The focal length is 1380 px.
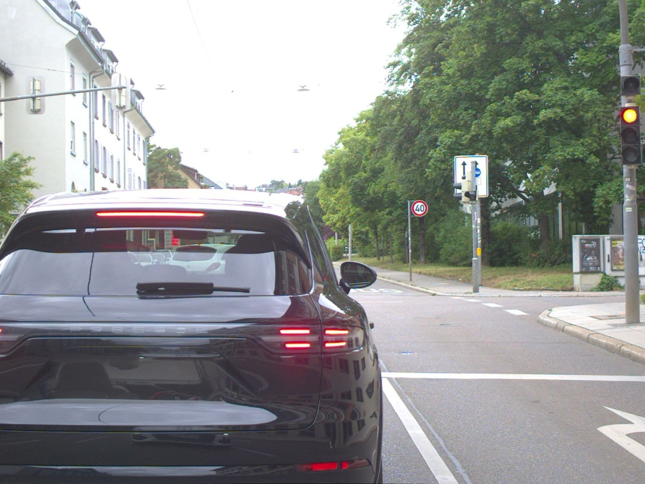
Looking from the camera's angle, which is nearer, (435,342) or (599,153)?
(435,342)

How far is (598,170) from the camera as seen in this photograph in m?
41.3

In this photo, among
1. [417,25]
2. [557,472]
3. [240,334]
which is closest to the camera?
[240,334]

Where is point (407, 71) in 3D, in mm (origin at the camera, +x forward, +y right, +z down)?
(53165, 3285, -6495)

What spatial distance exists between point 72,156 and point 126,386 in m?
64.3

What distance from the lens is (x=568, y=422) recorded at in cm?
1095

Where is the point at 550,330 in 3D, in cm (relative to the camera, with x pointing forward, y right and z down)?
(2041, 335, 130)

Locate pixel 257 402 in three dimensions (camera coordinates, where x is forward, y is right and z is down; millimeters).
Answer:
(5287, -250, 610)

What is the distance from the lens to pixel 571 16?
44.0 m

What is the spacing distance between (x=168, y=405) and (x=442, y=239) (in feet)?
234

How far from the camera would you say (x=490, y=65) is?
43.7m

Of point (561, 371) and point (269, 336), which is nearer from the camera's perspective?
point (269, 336)

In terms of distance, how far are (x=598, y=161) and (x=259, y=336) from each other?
35846 millimetres

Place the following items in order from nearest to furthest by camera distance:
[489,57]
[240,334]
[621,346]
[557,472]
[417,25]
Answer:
1. [240,334]
2. [557,472]
3. [621,346]
4. [489,57]
5. [417,25]

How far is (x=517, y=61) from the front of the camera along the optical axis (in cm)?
4369

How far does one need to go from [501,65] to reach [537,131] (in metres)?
3.20

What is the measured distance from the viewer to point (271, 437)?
5.50m

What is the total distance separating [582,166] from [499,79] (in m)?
4.06

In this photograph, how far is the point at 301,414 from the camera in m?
5.33

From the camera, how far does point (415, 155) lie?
55.4 metres

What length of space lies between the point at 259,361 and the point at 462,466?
12.5ft

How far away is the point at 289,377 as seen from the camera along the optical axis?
5387 mm

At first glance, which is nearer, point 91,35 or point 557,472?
point 557,472
